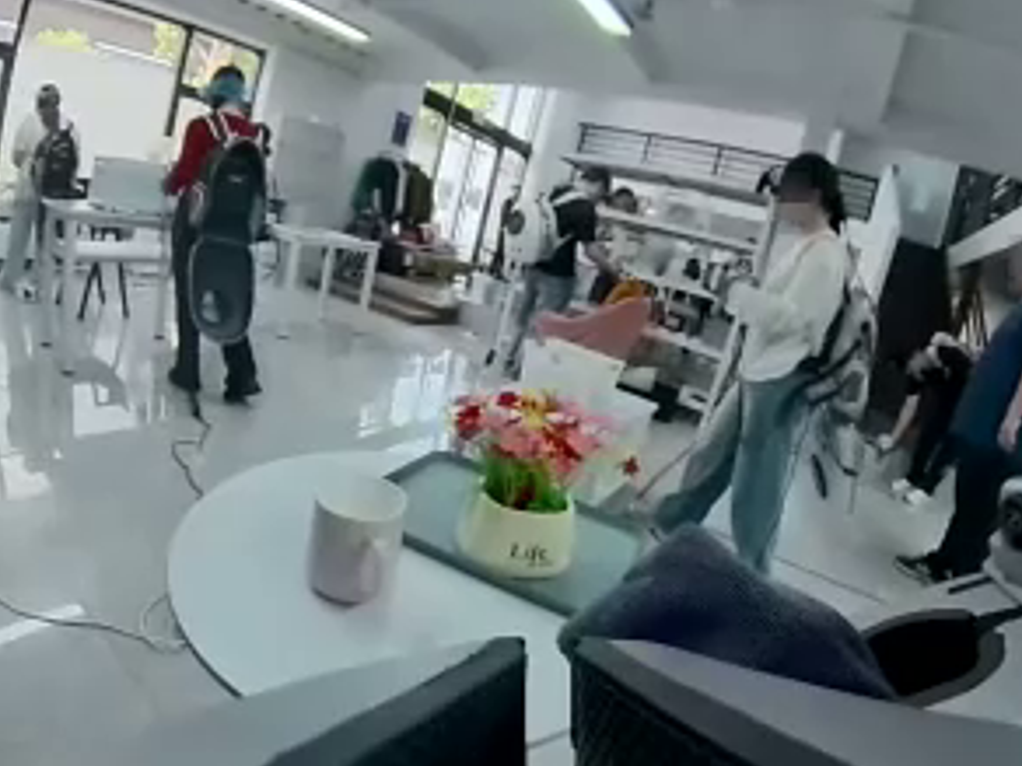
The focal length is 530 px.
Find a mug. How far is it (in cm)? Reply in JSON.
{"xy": [358, 508], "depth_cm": 44.8}
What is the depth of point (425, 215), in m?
4.824
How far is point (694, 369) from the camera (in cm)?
384.3
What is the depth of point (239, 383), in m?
2.210
